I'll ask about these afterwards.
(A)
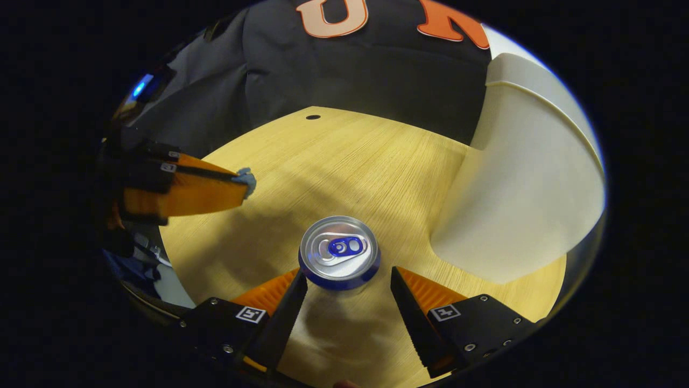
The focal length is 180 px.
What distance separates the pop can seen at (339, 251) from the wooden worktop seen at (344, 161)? 11.8 in
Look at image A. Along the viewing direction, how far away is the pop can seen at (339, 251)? 4.5 in
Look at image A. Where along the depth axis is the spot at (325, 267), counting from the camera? 4.3 in
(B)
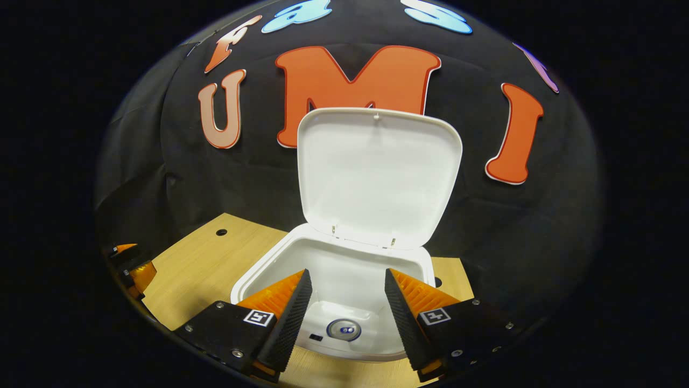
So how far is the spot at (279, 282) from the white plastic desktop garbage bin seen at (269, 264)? 3.0 in
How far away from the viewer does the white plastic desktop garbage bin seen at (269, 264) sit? 6.9 in
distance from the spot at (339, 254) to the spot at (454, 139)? 8.8 in
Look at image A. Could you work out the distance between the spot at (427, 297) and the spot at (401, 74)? 23.6 in
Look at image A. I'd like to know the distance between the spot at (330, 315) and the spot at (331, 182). 10.1 in
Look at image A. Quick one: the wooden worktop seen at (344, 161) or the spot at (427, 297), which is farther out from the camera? the wooden worktop seen at (344, 161)
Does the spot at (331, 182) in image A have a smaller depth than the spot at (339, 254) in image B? no
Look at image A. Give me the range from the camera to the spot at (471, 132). 15.8 in
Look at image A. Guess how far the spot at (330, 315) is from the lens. 6.4 in
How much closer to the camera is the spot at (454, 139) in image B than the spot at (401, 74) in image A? 9.6 in
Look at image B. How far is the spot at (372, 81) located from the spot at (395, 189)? 9.4 in
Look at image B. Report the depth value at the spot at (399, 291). 3.9 in
